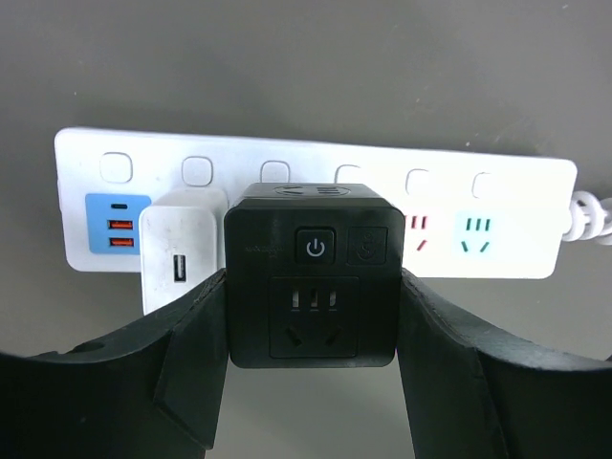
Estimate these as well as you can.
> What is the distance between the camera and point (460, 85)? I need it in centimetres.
About 23.5 centimetres
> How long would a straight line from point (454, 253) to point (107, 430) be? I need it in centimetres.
About 21.1 centimetres
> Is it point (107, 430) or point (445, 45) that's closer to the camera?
Point (107, 430)
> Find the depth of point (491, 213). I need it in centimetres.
About 22.9 centimetres
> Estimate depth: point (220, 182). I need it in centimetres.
About 20.5 centimetres
